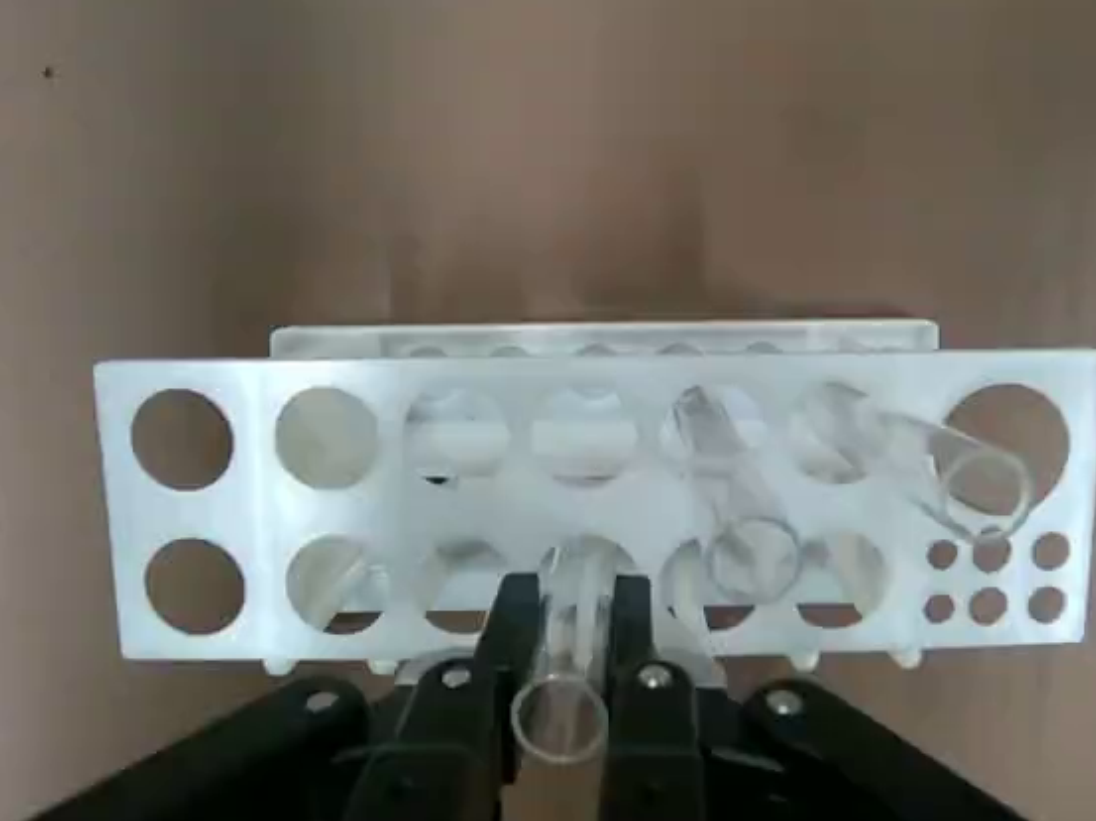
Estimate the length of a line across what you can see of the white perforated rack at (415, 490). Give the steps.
Real span ≈ 22.1 cm
Opposite edges: (107, 500), (1094, 489)
Span in the image = √((1094 − 107)² + (500 − 489)²) = 987 px
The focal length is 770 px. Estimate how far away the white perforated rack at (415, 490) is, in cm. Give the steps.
Depth = focal length × real span ÷ span in the image = 770 × 22.1 ÷ 987 = 17.2 cm
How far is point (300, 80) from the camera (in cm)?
24.9
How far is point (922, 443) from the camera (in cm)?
16.3
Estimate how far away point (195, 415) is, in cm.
26.3
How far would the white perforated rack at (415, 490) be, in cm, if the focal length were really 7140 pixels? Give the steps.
Depth = focal length × real span ÷ span in the image = 7140 × 22.1 ÷ 987 = 159.9 cm
